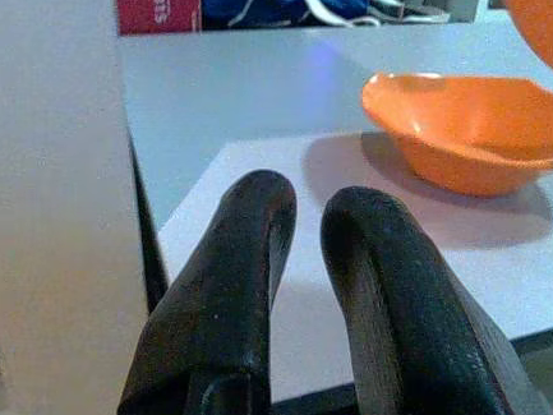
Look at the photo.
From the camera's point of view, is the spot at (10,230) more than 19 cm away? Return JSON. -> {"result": true}
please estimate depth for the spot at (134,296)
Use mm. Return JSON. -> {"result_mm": 335}
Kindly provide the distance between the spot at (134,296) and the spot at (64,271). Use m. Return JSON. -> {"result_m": 0.048}
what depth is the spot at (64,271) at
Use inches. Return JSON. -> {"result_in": 12.1}
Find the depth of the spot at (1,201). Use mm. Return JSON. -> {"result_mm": 271}
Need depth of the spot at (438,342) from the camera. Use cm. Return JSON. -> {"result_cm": 6.2}
